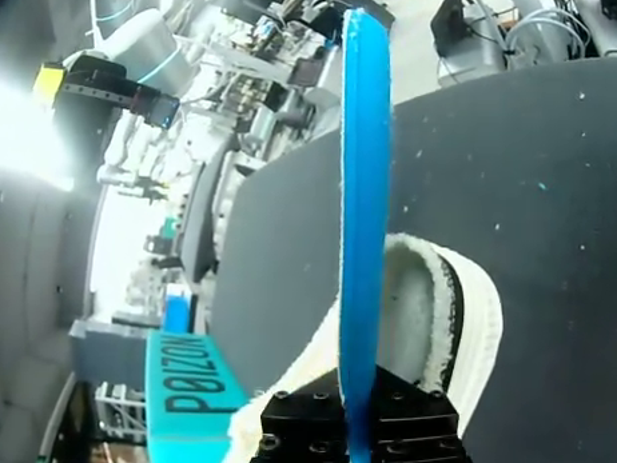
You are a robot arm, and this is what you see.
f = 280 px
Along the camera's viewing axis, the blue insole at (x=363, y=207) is 6.1 cm out.
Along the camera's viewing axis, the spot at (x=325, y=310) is 24.6 cm out.
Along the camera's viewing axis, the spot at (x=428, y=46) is 130.4 cm out.
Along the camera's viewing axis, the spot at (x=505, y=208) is 12.6 cm out.
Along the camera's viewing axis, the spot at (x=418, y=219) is 17.9 cm out.
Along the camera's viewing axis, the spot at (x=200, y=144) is 370.7 cm out.
